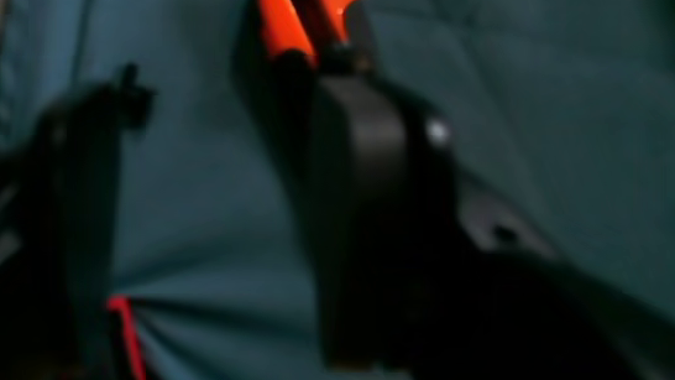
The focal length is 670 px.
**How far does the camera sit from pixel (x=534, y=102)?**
Approximately 286 millimeters.

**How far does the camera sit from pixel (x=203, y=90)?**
Approximately 253 millimeters.

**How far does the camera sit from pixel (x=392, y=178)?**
Approximately 90 millimeters.

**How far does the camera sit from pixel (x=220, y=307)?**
Approximately 239 millimeters.

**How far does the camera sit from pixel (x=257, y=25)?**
Approximately 261 millimeters.

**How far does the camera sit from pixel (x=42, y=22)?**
Approximately 241 millimeters.

